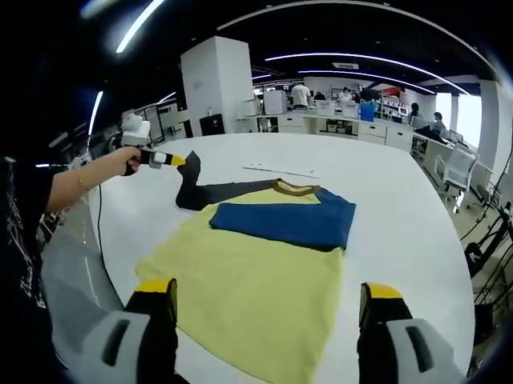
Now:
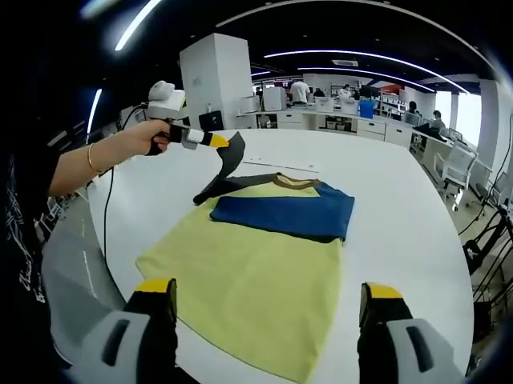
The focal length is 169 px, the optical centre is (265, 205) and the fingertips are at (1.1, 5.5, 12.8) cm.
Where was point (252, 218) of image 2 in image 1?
[251, 226]
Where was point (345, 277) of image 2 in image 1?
[345, 287]
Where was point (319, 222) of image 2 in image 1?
[319, 231]
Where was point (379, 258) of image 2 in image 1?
[380, 266]
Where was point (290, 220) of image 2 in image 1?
[290, 229]
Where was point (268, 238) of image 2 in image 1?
[268, 247]
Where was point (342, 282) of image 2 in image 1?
[342, 293]
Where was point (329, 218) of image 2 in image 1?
[330, 226]
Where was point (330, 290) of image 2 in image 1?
[330, 301]
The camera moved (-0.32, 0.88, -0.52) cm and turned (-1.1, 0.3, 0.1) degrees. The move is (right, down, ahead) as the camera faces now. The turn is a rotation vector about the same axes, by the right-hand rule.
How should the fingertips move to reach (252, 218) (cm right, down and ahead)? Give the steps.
Match in image 1: (251, 226)
Lens distortion: small
Without the rotation = (251, 226) rotated by (1.1, -0.3, -0.1) degrees = (250, 223)
Shift in y = 223 - 218 = 5 px, too small to triangulate
Estimated depth ≈ 34.9 cm
Right of the camera ≈ -2.7 cm
Down from the camera ≈ 2.9 cm
Offset = (right, down, depth) - fingertips = (-2.7, 2.9, 34.9) - (1.1, 5.5, 12.8) = (-3.8, -2.6, 22.1) cm
Between the fingers? no
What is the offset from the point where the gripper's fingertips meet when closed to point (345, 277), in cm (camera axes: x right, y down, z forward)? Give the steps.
Match in image 1: (345, 287)
Lens distortion: too large to triangulate
Estimated depth ≈ 22.1 cm
Right of the camera ≈ 12.2 cm
Down from the camera ≈ 11.1 cm
Offset = (right, down, depth) - fingertips = (12.2, 11.1, 22.1) - (1.1, 5.5, 12.8) = (11.1, 5.6, 9.3) cm
Between the fingers? no
